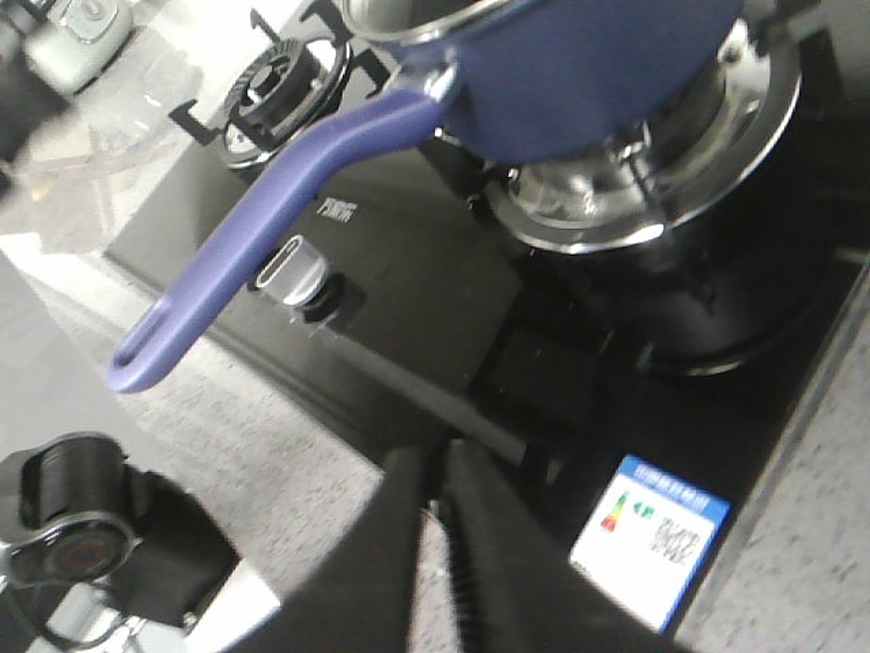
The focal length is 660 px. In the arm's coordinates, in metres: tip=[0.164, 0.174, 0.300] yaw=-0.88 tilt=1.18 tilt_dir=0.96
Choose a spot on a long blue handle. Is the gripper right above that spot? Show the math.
Long blue handle: at (273, 219)
Where the gripper would land: (443, 493)
Error right in the picture: about -0.084 m
Error up in the picture: about 0.150 m
Picture right, in the arm's axes = (cos(yaw), sin(yaw)) = (cos(-0.88), sin(-0.88)) = (0.637, -0.771)
Picture up, in the arm's axes = (-sin(yaw), cos(yaw)) = (0.771, 0.637)
Move = error right * picture right + error up * picture up = -0.084 * (0.637, -0.771) + 0.150 * (0.771, 0.637) = (0.062, 0.160) m
Goal = tip + move = (0.164, 0.174) + (0.062, 0.160) = (0.226, 0.334) m
Length of the move = sqrt(0.062^2 + 0.160^2) = 0.172 m
Lined up (within 0.02 m)? 0.172 >= 0.02, so no
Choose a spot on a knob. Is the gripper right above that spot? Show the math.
Knob: at (292, 272)
Where the gripper would land: (443, 493)
Error right in the picture: about -0.193 m
Error up in the picture: about 0.275 m
Picture right, in the arm's axes = (cos(yaw), sin(yaw)) = (cos(-0.88), sin(-0.88)) = (0.637, -0.771)
Picture up, in the arm's axes = (-sin(yaw), cos(yaw)) = (0.771, 0.637)
Move = error right * picture right + error up * picture up = -0.193 * (0.637, -0.771) + 0.275 * (0.771, 0.637) = (0.089, 0.324) m
Goal = tip + move = (0.164, 0.174) + (0.089, 0.324) = (0.253, 0.498) m
Length of the move = sqrt(0.089^2 + 0.324^2) = 0.336 m
Lined up (within 0.02 m)? 0.336 >= 0.02, so no
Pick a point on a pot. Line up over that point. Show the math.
Pot: at (585, 70)
Where the gripper would land: (443, 493)
Error right in the picture: about 0.039 m
Error up in the picture: about 0.195 m
Picture right, in the arm's axes = (cos(yaw), sin(yaw)) = (cos(-0.88), sin(-0.88)) = (0.637, -0.771)
Picture up, in the arm's axes = (-sin(yaw), cos(yaw)) = (0.771, 0.637)
Move = error right * picture right + error up * picture up = 0.039 * (0.637, -0.771) + 0.195 * (0.771, 0.637) = (0.175, 0.094) m
Goal = tip + move = (0.164, 0.174) + (0.175, 0.094) = (0.339, 0.268) m
Length of the move = sqrt(0.175^2 + 0.094^2) = 0.199 m
Lined up to begin with (within 0.02 m)? 0.199 >= 0.02, so no
